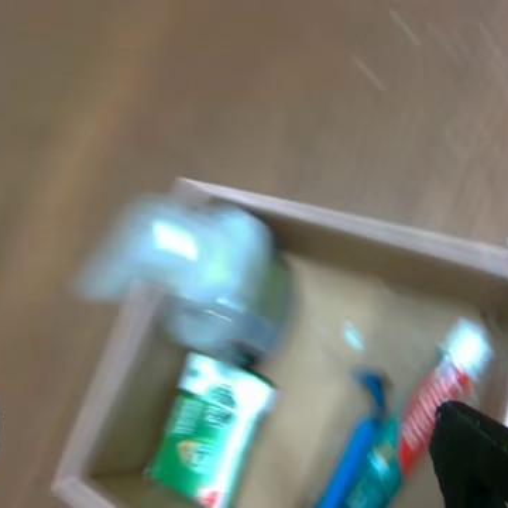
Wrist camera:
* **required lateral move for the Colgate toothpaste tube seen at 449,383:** right
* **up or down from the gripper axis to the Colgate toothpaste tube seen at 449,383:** down
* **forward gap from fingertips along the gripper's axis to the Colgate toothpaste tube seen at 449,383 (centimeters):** 13.9
